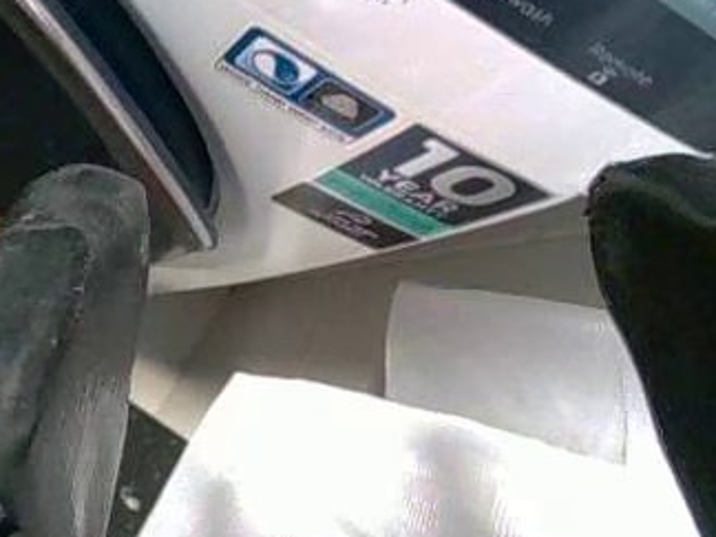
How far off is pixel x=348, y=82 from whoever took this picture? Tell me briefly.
Pixel x=348, y=82 sits about 23.0 cm away.
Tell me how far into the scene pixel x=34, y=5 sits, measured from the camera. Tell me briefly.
Maybe 21.2 cm.
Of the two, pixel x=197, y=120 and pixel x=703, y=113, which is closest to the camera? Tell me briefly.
Pixel x=703, y=113 is nearer.
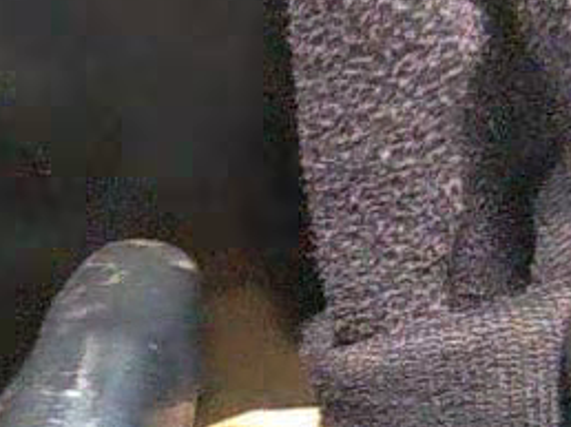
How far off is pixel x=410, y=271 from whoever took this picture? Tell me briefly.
Pixel x=410, y=271 sits about 10.8 cm away.
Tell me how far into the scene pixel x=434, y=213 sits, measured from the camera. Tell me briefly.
Maybe 10.5 cm.
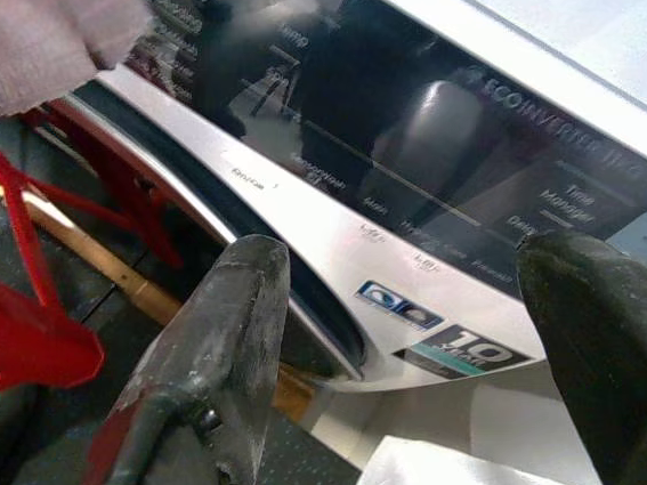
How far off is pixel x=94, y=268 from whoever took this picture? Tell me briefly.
Pixel x=94, y=268 sits about 73.5 cm away.
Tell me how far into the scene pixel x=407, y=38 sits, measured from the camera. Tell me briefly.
Maybe 12.9 cm.
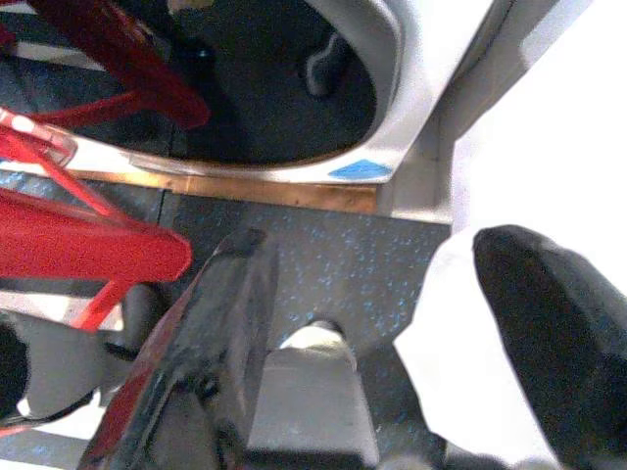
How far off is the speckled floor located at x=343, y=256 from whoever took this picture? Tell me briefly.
The speckled floor located at x=343, y=256 sits about 62.7 cm away.
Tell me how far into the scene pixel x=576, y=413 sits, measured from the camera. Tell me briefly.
Maybe 6.5 cm.
